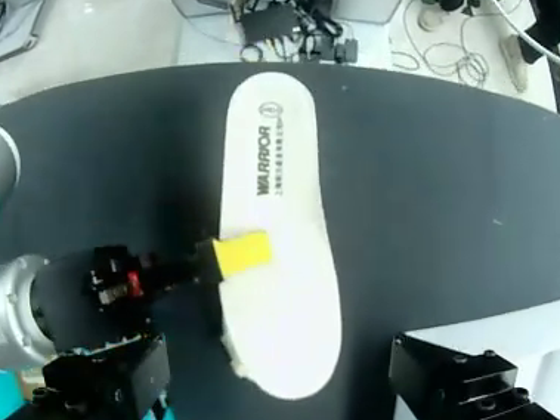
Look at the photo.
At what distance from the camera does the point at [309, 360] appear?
0.210 metres
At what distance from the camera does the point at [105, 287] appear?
0.159 metres
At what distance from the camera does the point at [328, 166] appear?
0.400 metres
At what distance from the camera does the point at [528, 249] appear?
0.398 metres
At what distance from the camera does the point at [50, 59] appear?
1.127 metres
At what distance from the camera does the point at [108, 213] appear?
0.407 metres
